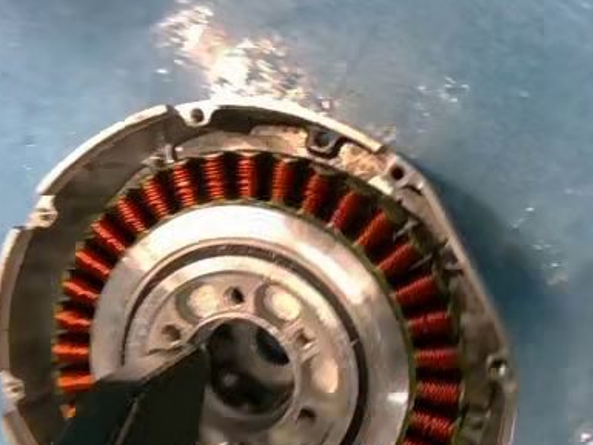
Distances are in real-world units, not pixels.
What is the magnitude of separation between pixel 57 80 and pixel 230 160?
0.048 meters

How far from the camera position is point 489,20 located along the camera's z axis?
11.2 cm

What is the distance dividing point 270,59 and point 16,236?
5.7 centimetres

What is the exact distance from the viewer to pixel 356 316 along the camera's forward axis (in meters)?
0.100

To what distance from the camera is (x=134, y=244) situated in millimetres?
109

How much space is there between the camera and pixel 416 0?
0.378 ft

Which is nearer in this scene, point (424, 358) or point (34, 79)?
point (424, 358)

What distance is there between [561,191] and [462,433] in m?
0.050

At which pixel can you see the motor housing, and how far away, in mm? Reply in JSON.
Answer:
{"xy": [455, 347], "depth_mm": 99}

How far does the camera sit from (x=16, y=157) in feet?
0.440

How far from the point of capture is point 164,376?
0.086 metres

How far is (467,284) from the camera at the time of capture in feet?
0.323

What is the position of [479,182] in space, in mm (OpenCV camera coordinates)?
(36, -8, 117)

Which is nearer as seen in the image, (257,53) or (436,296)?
(436,296)

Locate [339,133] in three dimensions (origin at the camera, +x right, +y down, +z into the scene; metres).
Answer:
(0.007, -0.014, 0.099)

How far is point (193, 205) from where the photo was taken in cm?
10.6

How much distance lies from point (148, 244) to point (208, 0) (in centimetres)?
4.9
